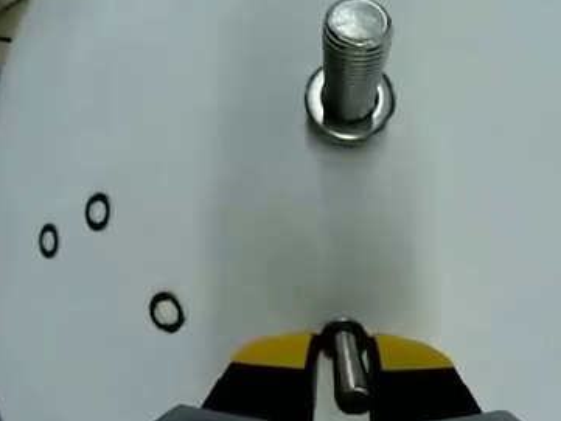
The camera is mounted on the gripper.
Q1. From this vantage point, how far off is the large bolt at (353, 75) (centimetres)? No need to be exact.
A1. The large bolt at (353, 75) sits about 9 cm away.

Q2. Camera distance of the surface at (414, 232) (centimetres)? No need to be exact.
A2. It's roughly 13 cm from the lens.

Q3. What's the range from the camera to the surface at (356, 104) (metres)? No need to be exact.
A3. It's about 0.11 m away.

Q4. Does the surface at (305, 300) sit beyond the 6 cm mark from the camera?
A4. Yes.

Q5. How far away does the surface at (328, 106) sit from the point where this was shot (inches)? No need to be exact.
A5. It's 5 in away.

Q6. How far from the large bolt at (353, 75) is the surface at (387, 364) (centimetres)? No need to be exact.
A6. It's about 8 cm.

